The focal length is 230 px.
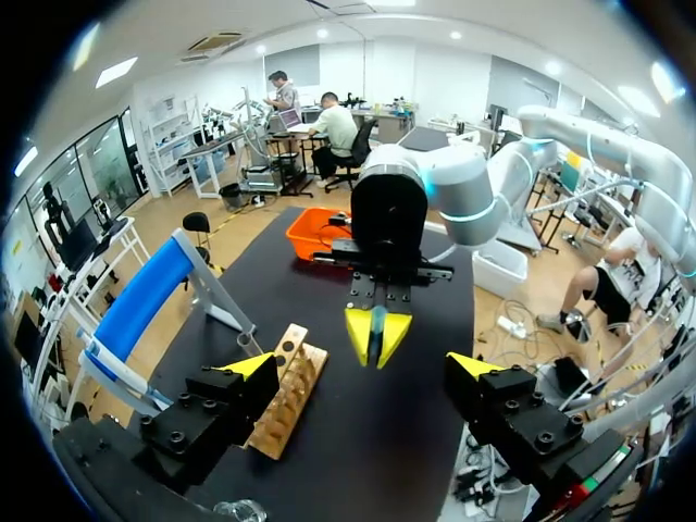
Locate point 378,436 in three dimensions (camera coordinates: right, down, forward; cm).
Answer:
(3.4, 29.0, 33.2)

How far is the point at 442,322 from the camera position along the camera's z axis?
50.3 cm

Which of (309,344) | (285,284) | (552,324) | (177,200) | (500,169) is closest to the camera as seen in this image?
(500,169)

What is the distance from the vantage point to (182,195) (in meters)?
2.93

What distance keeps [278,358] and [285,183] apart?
2651 millimetres

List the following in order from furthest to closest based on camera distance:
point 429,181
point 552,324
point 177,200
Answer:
point 177,200, point 552,324, point 429,181

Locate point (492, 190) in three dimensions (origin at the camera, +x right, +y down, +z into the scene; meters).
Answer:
(0.212, -0.131, 0.310)

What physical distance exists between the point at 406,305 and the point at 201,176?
4.34m

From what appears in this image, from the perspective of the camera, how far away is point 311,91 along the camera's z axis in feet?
13.64

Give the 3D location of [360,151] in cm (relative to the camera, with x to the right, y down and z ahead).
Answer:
(1.1, -127.6, 221.1)

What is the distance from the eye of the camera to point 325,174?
2600mm

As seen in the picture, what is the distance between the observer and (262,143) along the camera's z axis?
244.1 cm

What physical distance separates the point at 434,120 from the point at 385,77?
69.96 inches

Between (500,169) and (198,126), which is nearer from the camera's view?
(500,169)

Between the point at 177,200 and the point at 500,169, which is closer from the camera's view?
the point at 500,169

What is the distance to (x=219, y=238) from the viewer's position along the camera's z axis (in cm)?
200.0

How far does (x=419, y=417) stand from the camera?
0.36 metres

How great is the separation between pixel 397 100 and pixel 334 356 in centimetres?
405.8

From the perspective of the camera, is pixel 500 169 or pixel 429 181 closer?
pixel 429 181

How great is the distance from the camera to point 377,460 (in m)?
0.30

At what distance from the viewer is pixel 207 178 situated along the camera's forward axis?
3.14 metres

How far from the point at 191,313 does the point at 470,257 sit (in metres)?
0.83

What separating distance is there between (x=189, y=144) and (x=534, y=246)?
570.0 centimetres
